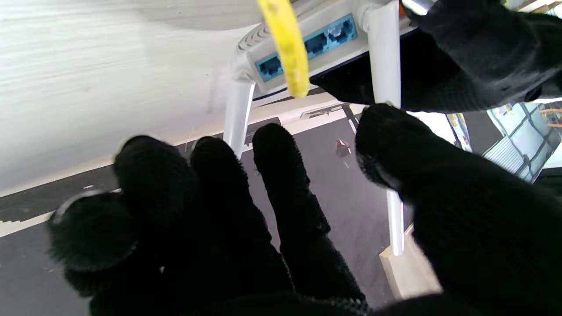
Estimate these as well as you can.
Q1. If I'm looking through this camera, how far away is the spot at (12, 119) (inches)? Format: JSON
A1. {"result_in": 8}

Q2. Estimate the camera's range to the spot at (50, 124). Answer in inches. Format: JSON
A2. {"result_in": 9}

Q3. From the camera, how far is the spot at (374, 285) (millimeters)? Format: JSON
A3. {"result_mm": 699}

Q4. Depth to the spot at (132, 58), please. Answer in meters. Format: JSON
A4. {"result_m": 0.20}

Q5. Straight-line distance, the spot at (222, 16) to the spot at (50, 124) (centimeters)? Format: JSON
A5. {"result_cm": 20}

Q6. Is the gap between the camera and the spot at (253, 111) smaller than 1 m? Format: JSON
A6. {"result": true}

